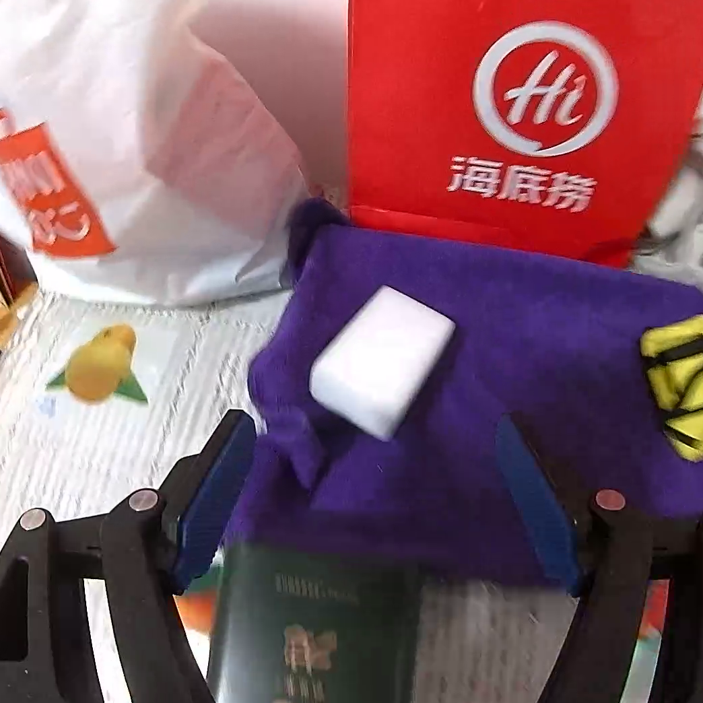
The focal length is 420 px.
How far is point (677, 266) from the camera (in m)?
0.29
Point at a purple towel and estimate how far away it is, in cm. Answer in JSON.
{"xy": [545, 374], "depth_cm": 26.0}
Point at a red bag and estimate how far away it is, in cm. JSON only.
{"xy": [518, 64], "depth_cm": 18.7}
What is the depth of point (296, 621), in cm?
11.7
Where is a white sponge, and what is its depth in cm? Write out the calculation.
Pixel: (382, 359)
Endpoints: (338, 333), (423, 385)
Span in the image = sqrt((423 - 338)^2 + (385 - 333)^2) = 100 px
Physical span ≈ 5.4 cm
Distance from the camera = focal length * physical span / span in the image = 420 * 5.4 / 100 = 22.7 cm
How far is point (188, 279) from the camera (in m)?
0.24
